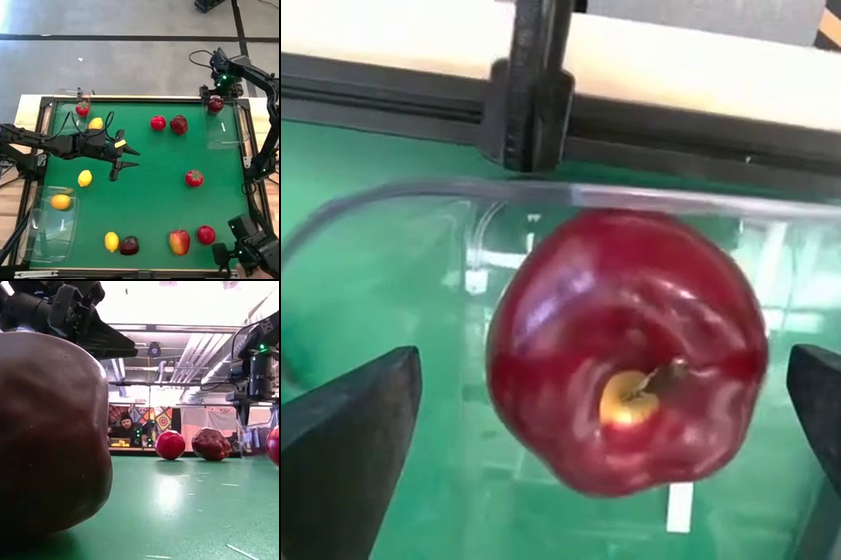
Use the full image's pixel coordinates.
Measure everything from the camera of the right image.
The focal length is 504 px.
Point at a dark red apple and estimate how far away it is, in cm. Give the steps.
Location: (625, 374)
Endpoints: (626, 210), (626, 493)
Apparent size = 493 − 210 = 283 px
Physical size ≈ 6.8 cm
Depth = focal length × physical size / apparent size = 504 × 6.8 / 283 = 12.1 cm
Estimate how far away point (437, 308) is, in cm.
19.7
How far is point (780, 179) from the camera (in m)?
0.16
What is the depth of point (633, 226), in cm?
11.8
